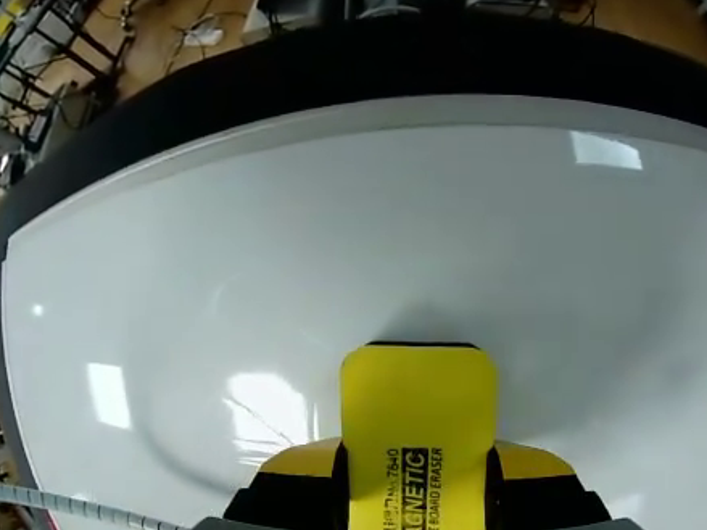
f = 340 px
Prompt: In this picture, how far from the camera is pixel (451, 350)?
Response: Its depth is about 4 inches.

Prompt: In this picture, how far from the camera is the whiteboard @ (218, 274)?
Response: Its depth is about 6 inches.

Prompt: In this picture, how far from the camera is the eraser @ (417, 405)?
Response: Its depth is about 4 inches.

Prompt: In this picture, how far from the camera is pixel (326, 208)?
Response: Its depth is about 5 inches.

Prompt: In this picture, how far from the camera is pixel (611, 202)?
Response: Its depth is about 4 inches.

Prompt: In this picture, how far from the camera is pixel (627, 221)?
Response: Its depth is about 4 inches.

